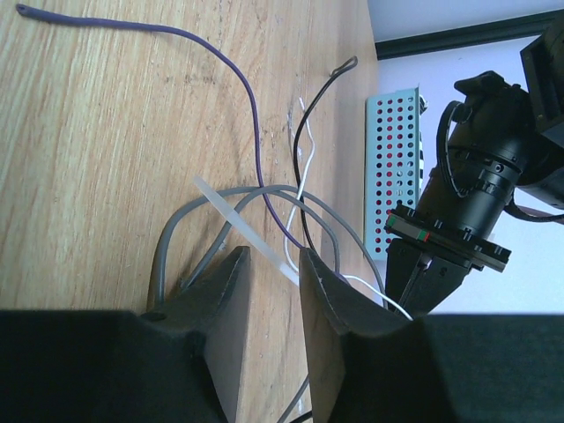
**Question:** What depth would a depth sensor at the camera report for point (329, 141)? (in cm) Roughly is fine. Don't use digits.
**Answer:** thirty-three centimetres

**Question:** Estimate the camera's range to point (253, 63). (in cm) Roughly is fine. Don't use digits.
**Answer:** eighteen centimetres

**Question:** I need the actual distance from point (146, 46) to point (167, 178), not the on-screen one. (in cm) Roughly is fine. Don't use digits.
**Answer:** four centimetres

**Question:** How far off is point (533, 108) from whoever took this picture? (in cm) Roughly is fine. Don't use digits.
**Answer:** twenty-three centimetres

**Question:** Tell me which of point (193, 311) and point (146, 46) is more distant from the lens.
**Answer:** point (146, 46)

**Question:** Less than 7.6 centimetres between the lens and point (167, 178)?
**Answer:** no

**Question:** Estimate depth: point (122, 271). (in cm) Roughly is fine. Don't use digits.
**Answer:** ten centimetres

